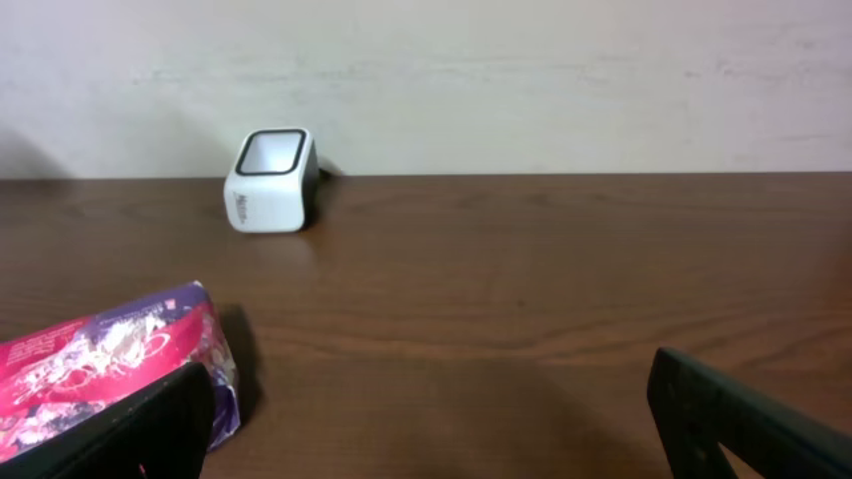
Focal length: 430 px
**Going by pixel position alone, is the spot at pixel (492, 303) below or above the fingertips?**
above

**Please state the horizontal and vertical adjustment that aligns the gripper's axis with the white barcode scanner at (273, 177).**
left 16.5 cm, then down 6.4 cm

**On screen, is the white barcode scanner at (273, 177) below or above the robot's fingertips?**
above

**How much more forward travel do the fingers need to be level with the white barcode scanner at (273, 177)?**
~38.2 cm

